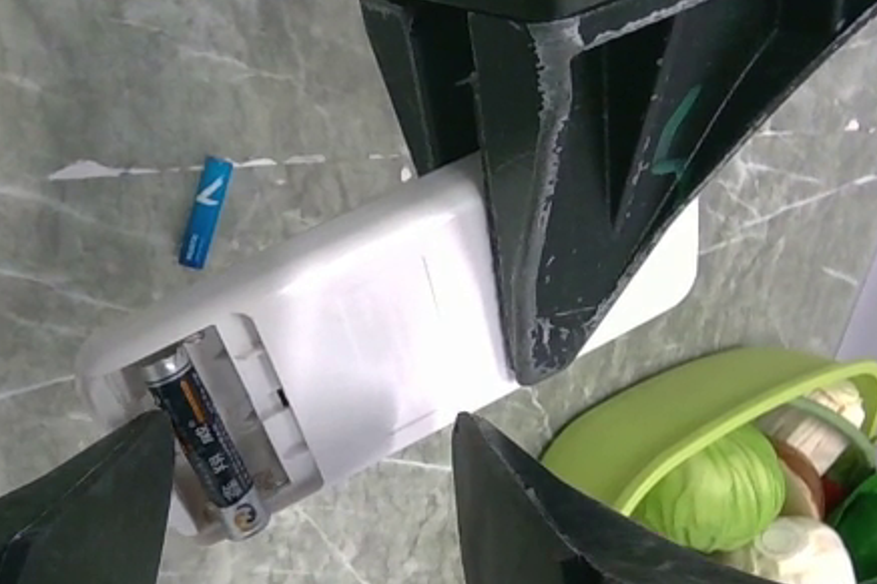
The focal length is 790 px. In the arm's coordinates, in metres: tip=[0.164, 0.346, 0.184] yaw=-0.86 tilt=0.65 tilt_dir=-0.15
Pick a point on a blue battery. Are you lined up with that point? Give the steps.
Blue battery: pixel (215, 177)
Where the gripper would land if lowered vertically: (288, 412)
Offset right in the picture ≈ 0.047 m, after correcting for the viewing angle (in raw pixels, the point is left of the landing spot)
Offset up in the picture ≈ 0.003 m
Picture right, in the arm's axes = (cos(yaw), sin(yaw)) = (cos(-0.86), sin(-0.86)) = (0.652, -0.758)
Picture up, in the arm's axes = (-sin(yaw), cos(yaw)) = (0.758, 0.652)
Move = offset right × picture right + offset up × picture up = 0.047 × (0.652, -0.758) + 0.003 × (0.758, 0.652) = (0.033, -0.034) m
New position = tip + move = (0.164, 0.346) + (0.033, -0.034) = (0.197, 0.312) m
Length of the move = √(0.033² + (-0.034)²) = 0.047 m
Lined up (within 0.02 m)? 0.047 ≥ 0.02, so no
